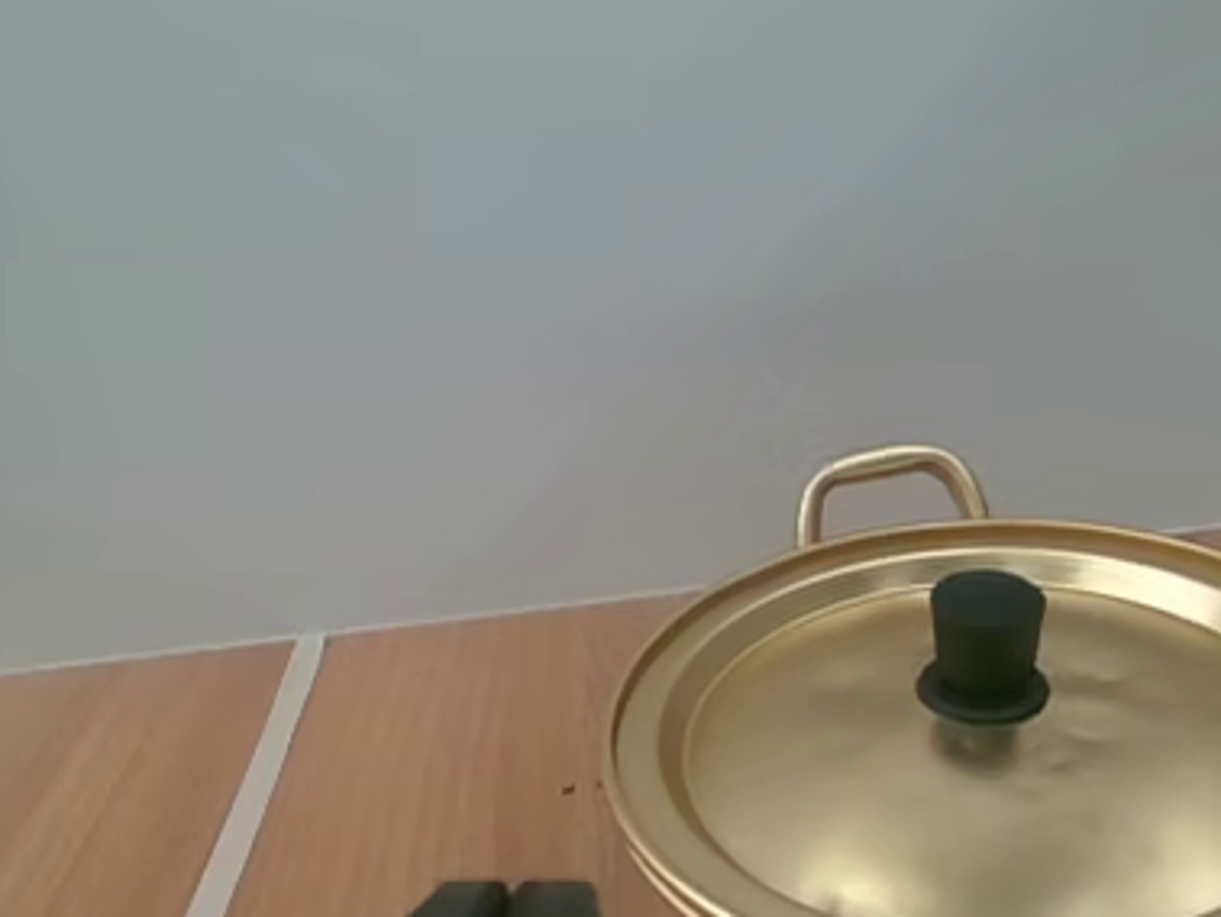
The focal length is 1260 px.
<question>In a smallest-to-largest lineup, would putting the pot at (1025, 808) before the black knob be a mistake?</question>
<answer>yes</answer>
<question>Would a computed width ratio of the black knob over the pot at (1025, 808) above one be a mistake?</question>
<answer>yes</answer>
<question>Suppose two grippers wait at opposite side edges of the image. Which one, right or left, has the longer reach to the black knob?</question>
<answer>left</answer>
